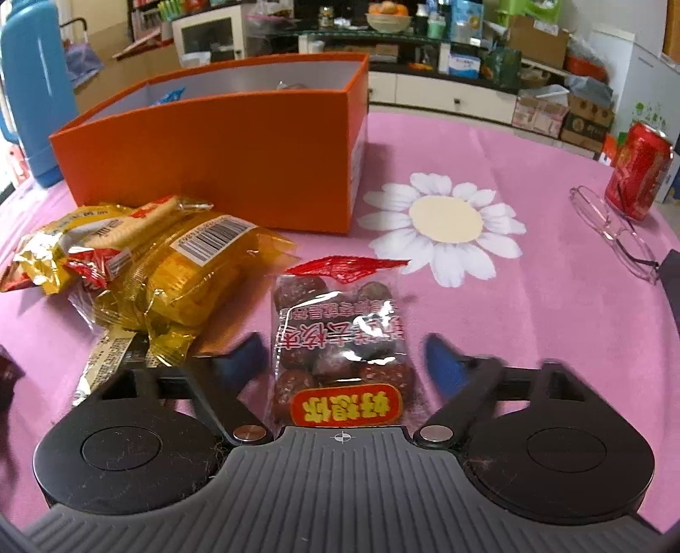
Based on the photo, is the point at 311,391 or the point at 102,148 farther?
the point at 102,148

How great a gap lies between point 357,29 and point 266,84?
1315mm

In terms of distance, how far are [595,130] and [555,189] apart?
1.39 m

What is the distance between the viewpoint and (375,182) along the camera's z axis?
10.93 inches

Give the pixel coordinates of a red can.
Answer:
(638, 170)

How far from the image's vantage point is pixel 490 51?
3.515 feet

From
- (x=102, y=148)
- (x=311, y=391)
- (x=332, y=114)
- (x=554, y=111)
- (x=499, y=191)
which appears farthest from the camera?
(x=554, y=111)

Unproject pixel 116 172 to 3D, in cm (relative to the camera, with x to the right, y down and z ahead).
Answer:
(-18.8, -7.6, 20.0)

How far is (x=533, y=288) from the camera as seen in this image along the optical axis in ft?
0.62

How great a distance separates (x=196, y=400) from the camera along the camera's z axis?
0.229ft

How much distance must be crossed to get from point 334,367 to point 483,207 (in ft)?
0.69

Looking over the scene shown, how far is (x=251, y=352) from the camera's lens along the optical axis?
11.3cm

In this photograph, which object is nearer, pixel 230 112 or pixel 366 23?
pixel 230 112

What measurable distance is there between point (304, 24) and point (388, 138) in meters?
1.45

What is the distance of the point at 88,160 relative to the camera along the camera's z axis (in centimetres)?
19.2

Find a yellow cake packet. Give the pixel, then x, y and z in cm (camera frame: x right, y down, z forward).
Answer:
(183, 272), at (-8.1, 0.3, 14.3)

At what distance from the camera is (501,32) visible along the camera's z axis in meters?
1.17

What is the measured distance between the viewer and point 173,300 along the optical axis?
13.4 cm

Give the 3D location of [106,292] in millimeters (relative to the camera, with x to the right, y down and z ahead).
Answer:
(-129, 14, 134)
